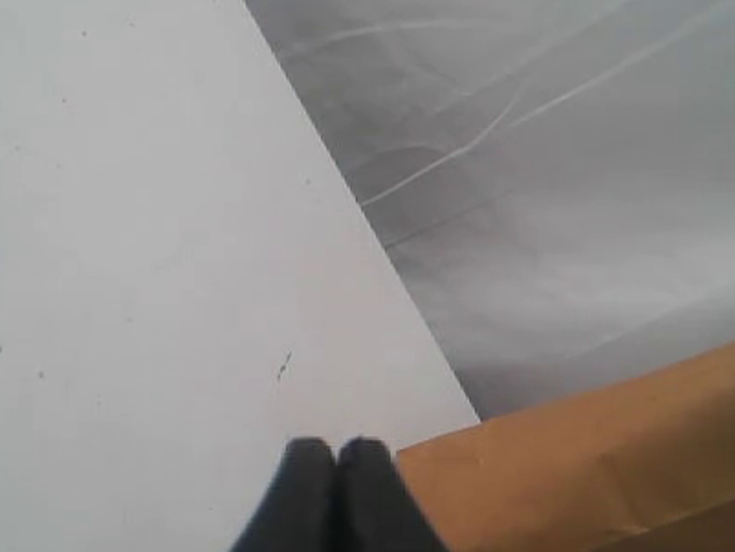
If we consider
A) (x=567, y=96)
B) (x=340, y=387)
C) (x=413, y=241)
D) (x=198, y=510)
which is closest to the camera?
(x=198, y=510)

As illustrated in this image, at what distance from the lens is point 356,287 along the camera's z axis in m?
0.67

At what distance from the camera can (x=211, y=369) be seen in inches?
17.40

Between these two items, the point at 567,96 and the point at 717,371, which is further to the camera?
the point at 567,96

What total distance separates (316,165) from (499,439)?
0.27 m

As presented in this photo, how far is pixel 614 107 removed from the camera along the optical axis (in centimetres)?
79.3

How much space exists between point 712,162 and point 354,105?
31.5 cm

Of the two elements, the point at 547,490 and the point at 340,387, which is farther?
the point at 340,387

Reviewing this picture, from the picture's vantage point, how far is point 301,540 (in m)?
0.09

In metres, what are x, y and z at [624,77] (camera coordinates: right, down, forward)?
(0.218, -0.169, 0.783)

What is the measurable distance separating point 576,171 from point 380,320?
25.7 cm

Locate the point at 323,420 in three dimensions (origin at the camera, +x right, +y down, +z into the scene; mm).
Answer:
(-26, 85, 531)

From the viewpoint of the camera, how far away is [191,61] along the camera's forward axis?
0.57 m

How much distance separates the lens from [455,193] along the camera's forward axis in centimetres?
84.4

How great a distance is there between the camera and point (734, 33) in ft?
2.48

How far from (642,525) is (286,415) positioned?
0.19 m

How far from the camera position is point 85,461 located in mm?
337

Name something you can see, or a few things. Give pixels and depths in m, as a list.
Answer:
- bag [693,507]: 0.441 m
